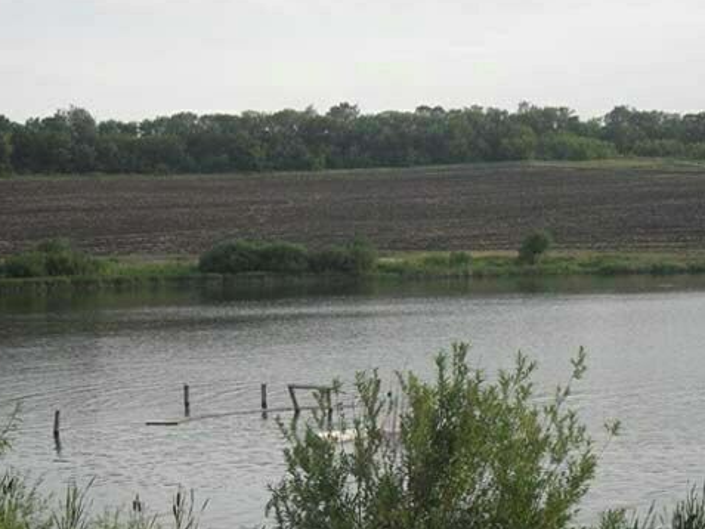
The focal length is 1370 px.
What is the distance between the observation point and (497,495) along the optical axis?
1128cm

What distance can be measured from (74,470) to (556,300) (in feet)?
143

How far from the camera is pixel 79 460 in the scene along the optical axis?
31511mm

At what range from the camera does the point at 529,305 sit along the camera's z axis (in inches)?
2695

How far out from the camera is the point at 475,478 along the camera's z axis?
11.3m

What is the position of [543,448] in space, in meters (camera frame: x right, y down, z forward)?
(1.58, 1.52, 11.32)

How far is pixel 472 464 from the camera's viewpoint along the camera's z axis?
1122cm

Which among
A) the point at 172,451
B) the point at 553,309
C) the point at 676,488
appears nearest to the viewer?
the point at 676,488

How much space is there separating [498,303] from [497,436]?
5881 centimetres

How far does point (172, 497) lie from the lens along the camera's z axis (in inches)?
1074

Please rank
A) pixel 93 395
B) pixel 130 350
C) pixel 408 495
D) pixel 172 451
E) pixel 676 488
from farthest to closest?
pixel 130 350
pixel 93 395
pixel 172 451
pixel 676 488
pixel 408 495

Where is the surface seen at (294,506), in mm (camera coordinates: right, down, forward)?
(-492, 2062, 11670)

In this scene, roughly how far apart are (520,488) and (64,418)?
2798cm

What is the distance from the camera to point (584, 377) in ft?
139

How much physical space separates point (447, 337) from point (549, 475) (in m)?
43.8

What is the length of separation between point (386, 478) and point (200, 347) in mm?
43553

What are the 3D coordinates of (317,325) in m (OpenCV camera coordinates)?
(-1.60, 2.76, 61.67)

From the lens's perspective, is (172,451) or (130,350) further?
(130,350)

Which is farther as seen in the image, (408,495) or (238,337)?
(238,337)

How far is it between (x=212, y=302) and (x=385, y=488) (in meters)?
65.7

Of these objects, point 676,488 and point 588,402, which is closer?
point 676,488

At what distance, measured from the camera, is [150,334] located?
59963 mm

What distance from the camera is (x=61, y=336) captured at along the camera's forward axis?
194ft
